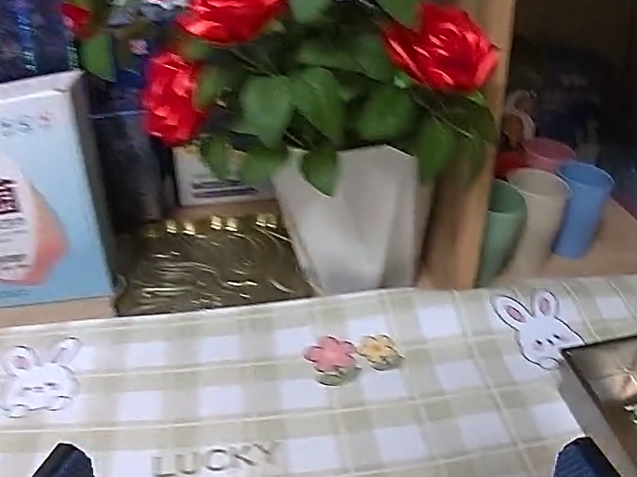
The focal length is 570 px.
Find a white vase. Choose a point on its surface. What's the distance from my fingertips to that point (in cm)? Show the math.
Where the fingertips would meet: pixel (318, 430), depth ≈ 13.1 cm
White vase: pixel (358, 239), depth ≈ 51.8 cm
Ahead = object depth − fingertip depth = 51.8 − 13.1 = 38.7 cm
Right of the fingertips ≈ 3.5 cm
Down from the fingertips ≈ -7.2 cm
Total distance = √(ahead² + right² + down²) = √(38.7² + 3.5² + (-7.2)²) = 39.5 cm
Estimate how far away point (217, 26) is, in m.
0.321
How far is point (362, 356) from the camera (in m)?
0.488
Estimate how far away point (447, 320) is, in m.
0.513
